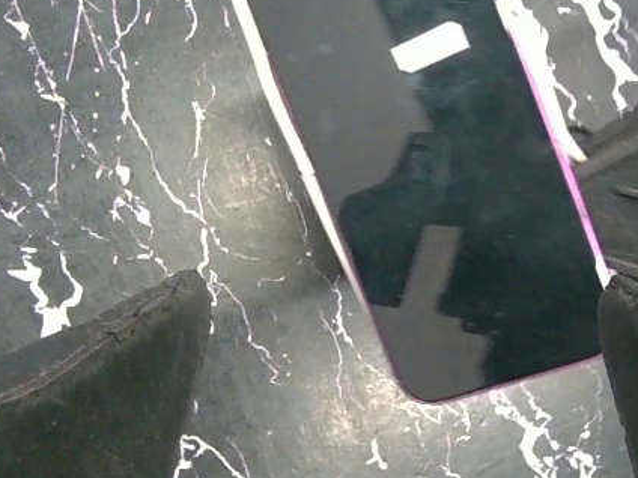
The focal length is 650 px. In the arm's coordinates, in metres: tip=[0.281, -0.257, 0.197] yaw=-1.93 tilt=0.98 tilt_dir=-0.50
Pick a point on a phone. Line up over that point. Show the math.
Phone: pixel (378, 3)
Going straight down, the gripper lands at: (370, 284)
Error right in the image ≈ -0.001 m
Error up in the image ≈ 0.079 m
Image right, in the arm's axes = (cos(yaw), sin(yaw)) = (cos(-1.93), sin(-1.93)) = (-0.352, -0.936)
Image up, in the arm's axes = (-sin(yaw), cos(yaw)) = (0.936, -0.352)
Move = error right · image right + error up · image up = -0.001 · (-0.352, -0.936) + 0.079 · (0.936, -0.352) = (0.074, -0.027) m
Target = tip + move = (0.281, -0.257) + (0.074, -0.027) = (0.355, -0.284) m
Distance to move = √(0.074² + (-0.027)²) = 0.079 m
Already lined up (within 0.02 m)? 0.079 ≥ 0.02, so no
